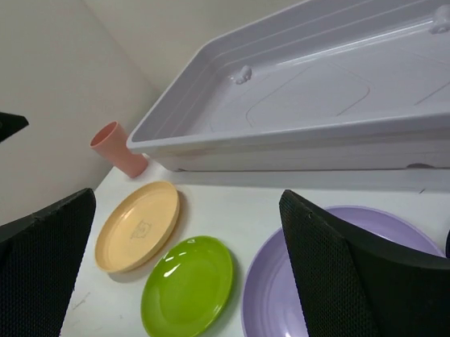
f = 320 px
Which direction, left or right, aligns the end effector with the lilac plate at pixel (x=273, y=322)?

Right.

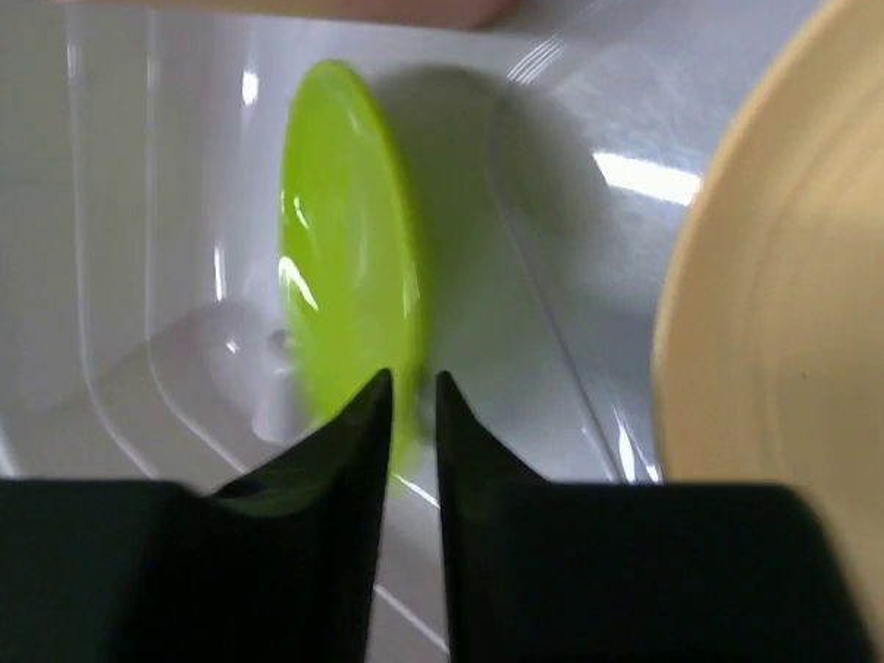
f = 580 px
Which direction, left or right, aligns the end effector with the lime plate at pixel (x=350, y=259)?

Left.

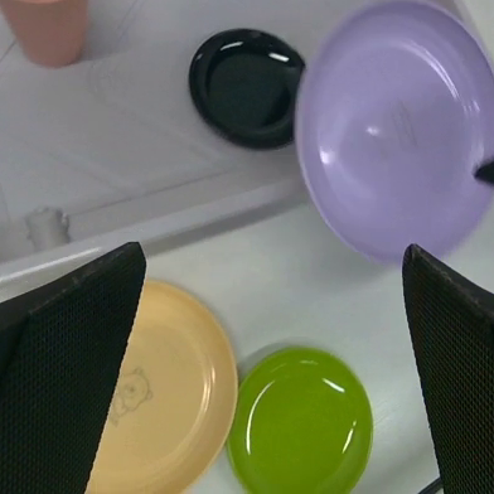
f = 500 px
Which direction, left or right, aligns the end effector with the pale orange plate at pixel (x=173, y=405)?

Left.

